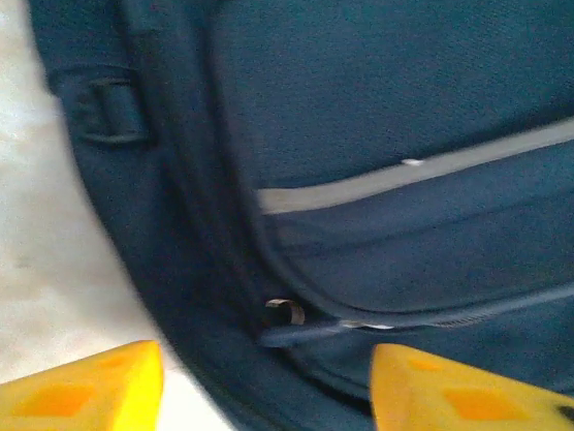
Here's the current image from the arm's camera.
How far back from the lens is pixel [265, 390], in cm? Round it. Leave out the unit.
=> 16
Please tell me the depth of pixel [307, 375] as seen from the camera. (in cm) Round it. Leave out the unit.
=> 16
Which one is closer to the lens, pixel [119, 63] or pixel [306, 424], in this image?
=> pixel [306, 424]
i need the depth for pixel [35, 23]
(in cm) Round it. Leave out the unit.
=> 19
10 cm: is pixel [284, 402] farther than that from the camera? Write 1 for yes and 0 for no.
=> 1
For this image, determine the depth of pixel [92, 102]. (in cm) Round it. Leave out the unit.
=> 18
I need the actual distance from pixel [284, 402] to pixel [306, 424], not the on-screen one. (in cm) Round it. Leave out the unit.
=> 1
